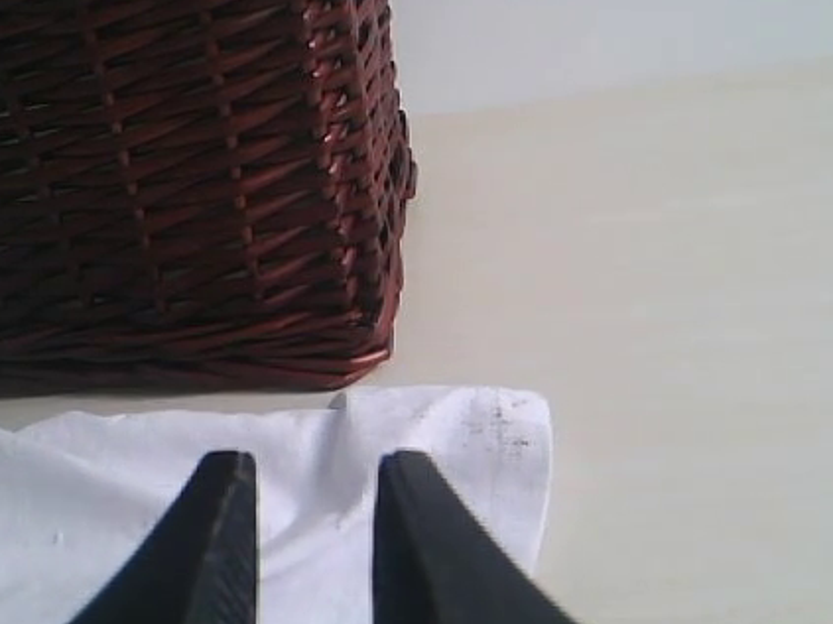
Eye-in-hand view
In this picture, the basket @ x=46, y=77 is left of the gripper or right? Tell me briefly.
To bring the tool in line with the basket @ x=46, y=77, nudge it left.
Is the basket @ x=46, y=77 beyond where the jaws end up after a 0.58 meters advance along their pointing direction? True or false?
false
